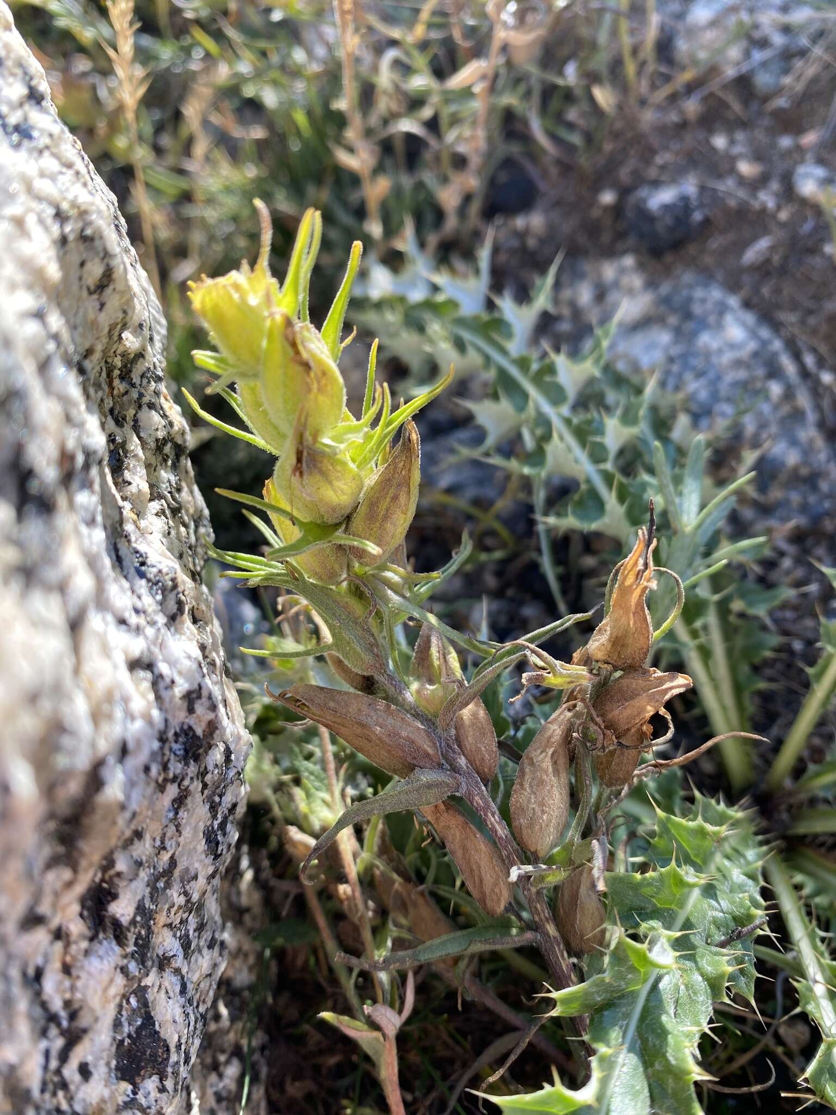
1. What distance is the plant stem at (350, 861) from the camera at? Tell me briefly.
In camera coordinates, the plant stem at (350, 861) has a depth of 0.171m.
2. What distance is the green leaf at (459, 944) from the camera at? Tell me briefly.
In camera coordinates, the green leaf at (459, 944) has a depth of 0.155m.
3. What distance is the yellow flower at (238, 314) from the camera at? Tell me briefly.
In camera coordinates, the yellow flower at (238, 314) has a depth of 0.128m.
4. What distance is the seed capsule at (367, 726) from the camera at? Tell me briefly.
In camera coordinates, the seed capsule at (367, 726) has a depth of 0.149m.
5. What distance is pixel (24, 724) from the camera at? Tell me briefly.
In camera coordinates, pixel (24, 724) has a depth of 0.109m.
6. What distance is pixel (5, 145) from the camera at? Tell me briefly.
In camera coordinates, pixel (5, 145) has a depth of 0.131m.
